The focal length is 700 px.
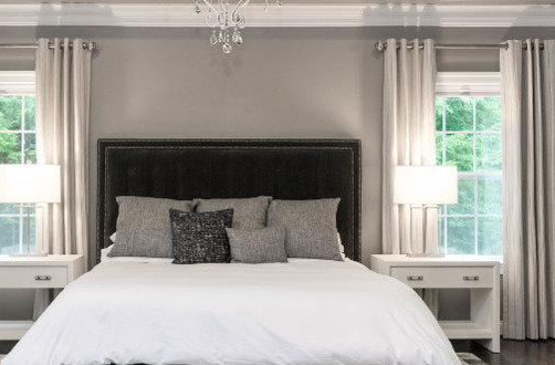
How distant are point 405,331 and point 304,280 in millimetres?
586

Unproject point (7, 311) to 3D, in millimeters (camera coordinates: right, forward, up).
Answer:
(-2110, 5318, -1008)

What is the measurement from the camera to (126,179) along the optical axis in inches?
208

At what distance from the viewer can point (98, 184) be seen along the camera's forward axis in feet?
17.5

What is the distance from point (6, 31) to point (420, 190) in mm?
3404

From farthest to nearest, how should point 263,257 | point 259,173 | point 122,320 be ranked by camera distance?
1. point 259,173
2. point 263,257
3. point 122,320

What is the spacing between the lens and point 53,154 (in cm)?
525

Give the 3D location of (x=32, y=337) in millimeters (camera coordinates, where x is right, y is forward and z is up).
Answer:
(-1157, 3233, -736)

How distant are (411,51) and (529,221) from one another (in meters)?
1.58

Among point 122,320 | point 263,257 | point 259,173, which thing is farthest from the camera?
point 259,173

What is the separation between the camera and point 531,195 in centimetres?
554

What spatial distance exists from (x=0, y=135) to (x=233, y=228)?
2188 millimetres

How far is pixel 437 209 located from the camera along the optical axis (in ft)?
18.6

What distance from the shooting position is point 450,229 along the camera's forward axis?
5.82 meters

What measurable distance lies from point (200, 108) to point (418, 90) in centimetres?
170

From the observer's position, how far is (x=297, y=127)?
18.3 ft

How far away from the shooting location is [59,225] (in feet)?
17.1

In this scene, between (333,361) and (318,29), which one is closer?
(333,361)

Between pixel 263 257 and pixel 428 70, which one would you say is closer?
pixel 263 257

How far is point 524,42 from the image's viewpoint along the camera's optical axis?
5598mm

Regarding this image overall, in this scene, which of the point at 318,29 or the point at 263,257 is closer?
the point at 263,257

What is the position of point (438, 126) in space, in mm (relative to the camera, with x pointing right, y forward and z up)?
(1296, 5818, 455)

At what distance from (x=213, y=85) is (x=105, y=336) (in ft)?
8.96
